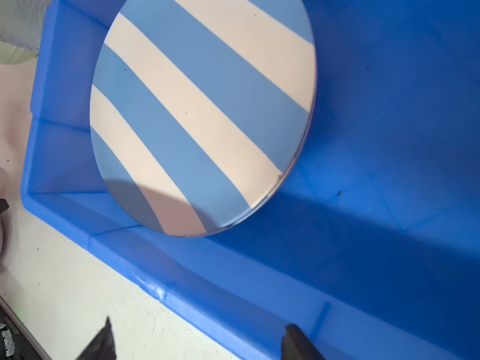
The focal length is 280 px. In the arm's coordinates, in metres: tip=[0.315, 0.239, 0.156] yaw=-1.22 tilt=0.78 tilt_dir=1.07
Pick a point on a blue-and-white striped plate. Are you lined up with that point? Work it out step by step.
Blue-and-white striped plate: at (202, 97)
Where the gripper would land if lowered vertically: (296, 267)
Gap right in the image: about -0.054 m
Gap up in the image: about 0.120 m
Image right, in the arm's axes = (cos(yaw), sin(yaw)) = (cos(-1.22), sin(-1.22)) = (0.344, -0.939)
Image up, in the arm's axes = (-sin(yaw), cos(yaw)) = (0.939, 0.344)
Move = gap right * image right + gap up * image up = -0.054 * (0.344, -0.939) + 0.120 * (0.939, 0.344) = (0.094, 0.092) m
Goal = tip + move = (0.315, 0.239) + (0.094, 0.092) = (0.409, 0.331) m
Length of the move = sqrt(0.094^2 + 0.092^2) = 0.132 m
Lined up (within 0.02 m)? 0.132 >= 0.02, so no
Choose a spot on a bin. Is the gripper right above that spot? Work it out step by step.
Bin: at (430, 242)
Where the gripper would land if lowered vertically: (296, 267)
Gap right in the image: about 0.079 m
Gap up in the image: about 0.022 m
Image right, in the arm's axes = (cos(yaw), sin(yaw)) = (cos(-1.22), sin(-1.22)) = (0.344, -0.939)
Image up, in the arm's axes = (-sin(yaw), cos(yaw)) = (0.939, 0.344)
Move = gap right * image right + gap up * image up = 0.079 * (0.344, -0.939) + 0.022 * (0.939, 0.344) = (0.048, -0.067) m
Goal = tip + move = (0.315, 0.239) + (0.048, -0.067) = (0.363, 0.172) m
Length of the move = sqrt(0.048^2 + (-0.067)^2) = 0.082 m
Lined up (within 0.02 m)? 0.082 >= 0.02, so no
